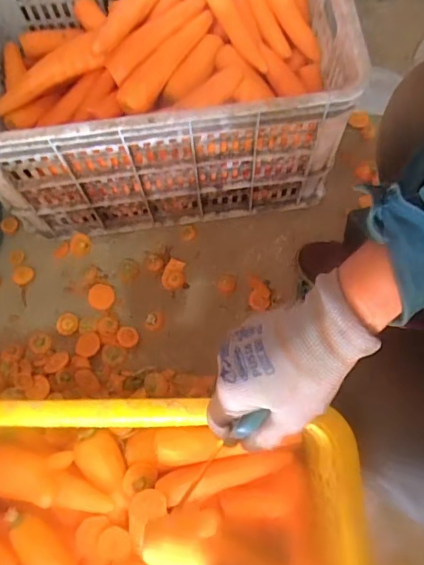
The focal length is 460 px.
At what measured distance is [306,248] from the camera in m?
0.749

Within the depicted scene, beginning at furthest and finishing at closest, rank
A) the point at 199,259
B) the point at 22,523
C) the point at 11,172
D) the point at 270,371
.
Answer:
the point at 199,259 > the point at 11,172 > the point at 22,523 > the point at 270,371

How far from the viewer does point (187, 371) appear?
70.8cm

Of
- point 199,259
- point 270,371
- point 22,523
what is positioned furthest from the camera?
point 199,259

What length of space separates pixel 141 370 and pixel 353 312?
19.11 inches

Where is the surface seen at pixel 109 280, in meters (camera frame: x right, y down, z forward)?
(-0.174, -0.003, 0.783)

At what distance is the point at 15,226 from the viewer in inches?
32.68

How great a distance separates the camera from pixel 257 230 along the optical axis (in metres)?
0.786

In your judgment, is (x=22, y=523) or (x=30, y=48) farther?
(x=30, y=48)

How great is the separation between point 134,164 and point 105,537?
0.462 metres

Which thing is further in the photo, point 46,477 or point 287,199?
point 287,199

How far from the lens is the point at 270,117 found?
55.5 centimetres

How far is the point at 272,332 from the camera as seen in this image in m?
0.304

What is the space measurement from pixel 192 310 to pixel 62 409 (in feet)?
1.133

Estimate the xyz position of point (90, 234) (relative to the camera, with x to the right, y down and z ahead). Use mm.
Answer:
(-213, -85, 814)

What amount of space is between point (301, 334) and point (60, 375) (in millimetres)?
520

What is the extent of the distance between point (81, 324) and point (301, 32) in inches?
22.24

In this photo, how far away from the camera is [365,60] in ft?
1.822

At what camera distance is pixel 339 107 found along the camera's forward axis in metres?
0.551

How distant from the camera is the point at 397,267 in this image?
11.02 inches

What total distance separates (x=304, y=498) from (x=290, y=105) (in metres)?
0.447

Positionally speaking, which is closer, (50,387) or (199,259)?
(50,387)

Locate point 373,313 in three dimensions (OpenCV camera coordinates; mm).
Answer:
(100, 19, 279)
